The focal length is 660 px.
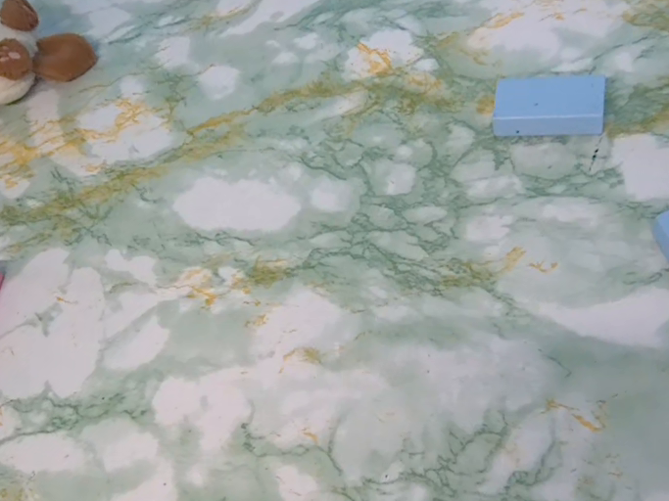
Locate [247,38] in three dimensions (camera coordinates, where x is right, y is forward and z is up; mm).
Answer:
(-59, 495, 137)

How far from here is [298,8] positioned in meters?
0.497

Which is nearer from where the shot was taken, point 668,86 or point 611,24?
point 668,86

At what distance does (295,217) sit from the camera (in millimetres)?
393

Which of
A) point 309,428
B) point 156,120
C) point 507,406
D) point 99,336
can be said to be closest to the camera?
point 507,406

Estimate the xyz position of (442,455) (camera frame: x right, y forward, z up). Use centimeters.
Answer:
(5.1, 29.3, -8.9)

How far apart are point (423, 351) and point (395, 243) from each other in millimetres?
65

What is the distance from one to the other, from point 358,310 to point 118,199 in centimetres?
18.9

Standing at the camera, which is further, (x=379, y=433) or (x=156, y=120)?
(x=156, y=120)

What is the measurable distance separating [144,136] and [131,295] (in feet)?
0.394

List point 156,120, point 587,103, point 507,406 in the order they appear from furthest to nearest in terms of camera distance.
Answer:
point 156,120 → point 587,103 → point 507,406

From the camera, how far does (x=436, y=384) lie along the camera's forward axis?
0.313 metres

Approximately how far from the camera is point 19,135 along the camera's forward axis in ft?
1.662

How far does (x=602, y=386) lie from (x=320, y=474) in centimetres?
13.7

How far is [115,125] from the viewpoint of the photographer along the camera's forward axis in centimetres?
48.3

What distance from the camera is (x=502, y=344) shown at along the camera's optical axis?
314 millimetres

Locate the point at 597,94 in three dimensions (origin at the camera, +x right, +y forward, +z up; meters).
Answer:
(0.145, 0.363, 0.078)

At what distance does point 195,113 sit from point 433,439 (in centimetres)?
27.5

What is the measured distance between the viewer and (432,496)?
284 millimetres

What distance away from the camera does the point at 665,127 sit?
1.175ft

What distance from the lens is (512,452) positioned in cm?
28.5

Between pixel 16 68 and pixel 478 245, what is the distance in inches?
13.96
